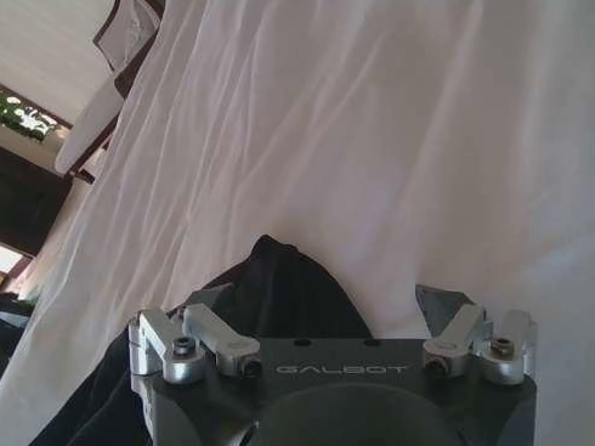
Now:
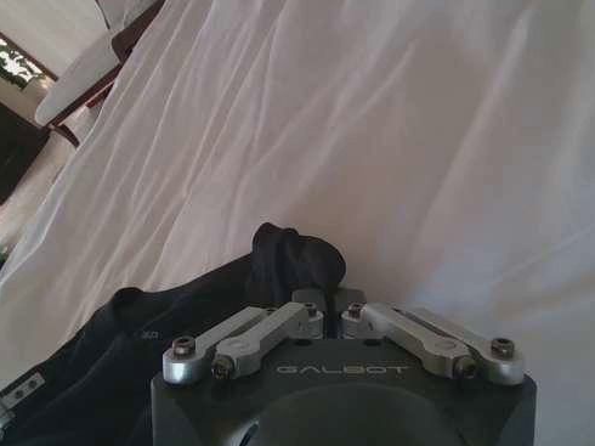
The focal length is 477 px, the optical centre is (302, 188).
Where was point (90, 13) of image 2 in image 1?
[94, 59]
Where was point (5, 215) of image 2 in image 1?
[41, 265]
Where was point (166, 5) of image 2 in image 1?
[158, 38]
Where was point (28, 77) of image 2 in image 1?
[45, 129]
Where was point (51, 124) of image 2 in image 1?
[72, 171]
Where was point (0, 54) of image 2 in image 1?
[16, 111]
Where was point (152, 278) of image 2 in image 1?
[165, 302]
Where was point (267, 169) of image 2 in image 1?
[258, 180]
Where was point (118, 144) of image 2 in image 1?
[125, 178]
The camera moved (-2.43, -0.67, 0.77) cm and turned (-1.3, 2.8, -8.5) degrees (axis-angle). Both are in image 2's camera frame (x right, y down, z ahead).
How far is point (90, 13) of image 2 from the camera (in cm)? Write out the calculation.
Match in image 1: (94, 59)
Lens distortion: small
Corrected for the turn = (94, 59) rotated by (1.3, -2.8, 8.5) degrees = (87, 12)
Disparity in x = 87 - 90 = -3 px, too small to triangulate
Estimated depth ≈ 362.1 cm
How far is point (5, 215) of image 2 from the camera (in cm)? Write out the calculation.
Match in image 1: (41, 265)
Lens distortion: small
Corrected for the turn = (41, 265) rotated by (1.3, -2.8, 8.5) degrees = (3, 214)
Disparity in x = 3 - 5 = -2 px, too small to triangulate
Estimated depth ≈ 379.1 cm
